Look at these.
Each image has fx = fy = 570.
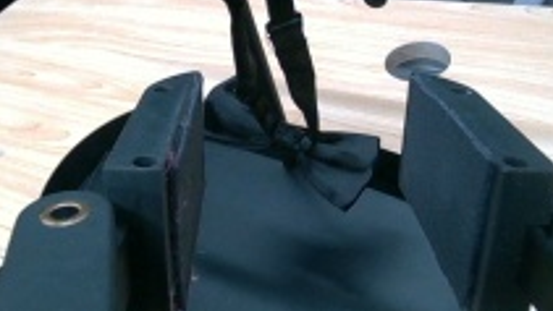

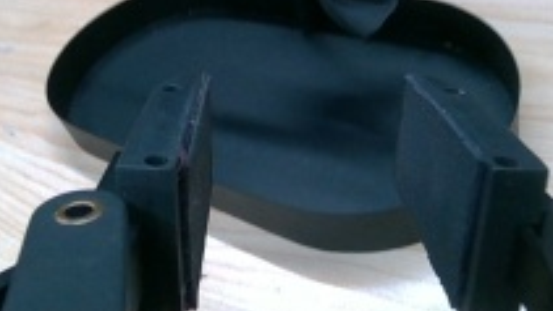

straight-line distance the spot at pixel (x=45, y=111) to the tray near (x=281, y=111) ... 17.8 centimetres
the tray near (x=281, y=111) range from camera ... 32.6 centimetres
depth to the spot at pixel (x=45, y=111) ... 39.4 centimetres
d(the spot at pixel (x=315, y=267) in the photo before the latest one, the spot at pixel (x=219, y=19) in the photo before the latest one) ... 31.1 centimetres
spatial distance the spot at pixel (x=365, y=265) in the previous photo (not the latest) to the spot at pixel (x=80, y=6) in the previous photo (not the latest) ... 49.9 centimetres
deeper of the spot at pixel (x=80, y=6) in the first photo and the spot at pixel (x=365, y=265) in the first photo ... the spot at pixel (x=80, y=6) in the first photo
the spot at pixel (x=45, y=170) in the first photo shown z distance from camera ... 46.0 centimetres
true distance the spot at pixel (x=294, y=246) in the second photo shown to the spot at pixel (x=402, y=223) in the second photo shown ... 5.3 centimetres
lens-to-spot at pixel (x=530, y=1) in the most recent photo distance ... 33.9 centimetres
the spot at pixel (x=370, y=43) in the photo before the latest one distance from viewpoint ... 47.3 centimetres
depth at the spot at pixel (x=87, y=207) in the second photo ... 7.0 centimetres
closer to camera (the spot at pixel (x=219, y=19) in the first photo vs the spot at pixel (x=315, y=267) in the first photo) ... the spot at pixel (x=315, y=267) in the first photo
